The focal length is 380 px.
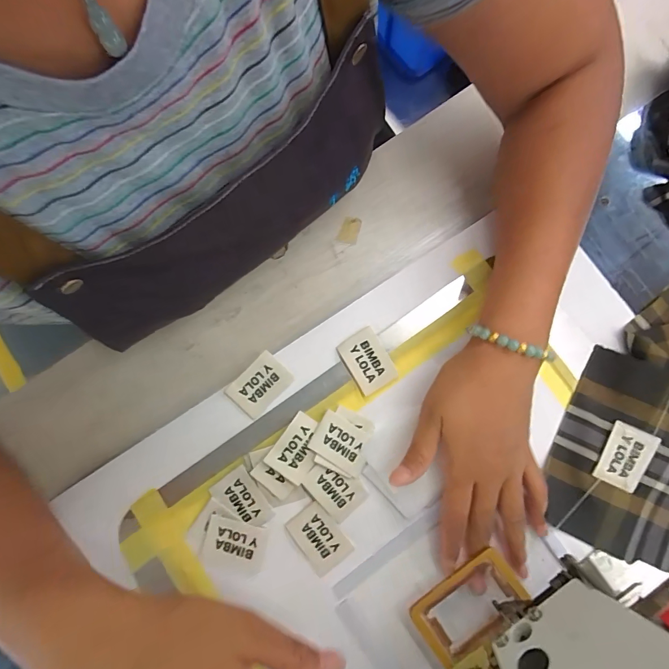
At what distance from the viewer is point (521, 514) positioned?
0.289 metres

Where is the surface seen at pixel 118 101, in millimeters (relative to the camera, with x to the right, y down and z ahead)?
(-100, -109, 177)

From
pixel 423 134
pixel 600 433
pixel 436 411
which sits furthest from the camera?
pixel 423 134

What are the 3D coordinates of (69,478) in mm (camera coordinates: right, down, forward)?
(-216, 117, 308)

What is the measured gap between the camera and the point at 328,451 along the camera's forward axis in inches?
11.77

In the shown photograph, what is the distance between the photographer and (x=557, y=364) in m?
0.318

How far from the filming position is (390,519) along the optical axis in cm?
30.5

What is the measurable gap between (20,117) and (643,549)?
0.490m

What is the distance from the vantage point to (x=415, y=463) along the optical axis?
27.6 cm

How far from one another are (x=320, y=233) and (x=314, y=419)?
0.554 feet

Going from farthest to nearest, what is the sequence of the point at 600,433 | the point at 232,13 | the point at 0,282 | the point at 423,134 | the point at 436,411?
the point at 423,134 > the point at 600,433 > the point at 436,411 > the point at 0,282 > the point at 232,13

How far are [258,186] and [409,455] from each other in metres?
0.210

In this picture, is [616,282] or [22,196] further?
[616,282]

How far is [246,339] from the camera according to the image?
1.104ft

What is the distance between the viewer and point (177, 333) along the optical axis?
1.123ft

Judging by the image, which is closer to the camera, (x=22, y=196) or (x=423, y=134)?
(x=22, y=196)

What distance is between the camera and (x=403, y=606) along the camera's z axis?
300mm

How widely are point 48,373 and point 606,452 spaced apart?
47.0 centimetres

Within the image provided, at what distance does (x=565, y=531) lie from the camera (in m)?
0.303

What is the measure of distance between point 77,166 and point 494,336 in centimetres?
26.4

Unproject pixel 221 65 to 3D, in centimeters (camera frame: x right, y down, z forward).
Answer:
(-5.7, -13.7, 19.3)

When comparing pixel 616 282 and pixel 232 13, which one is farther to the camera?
pixel 616 282

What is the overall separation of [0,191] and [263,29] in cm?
14.8
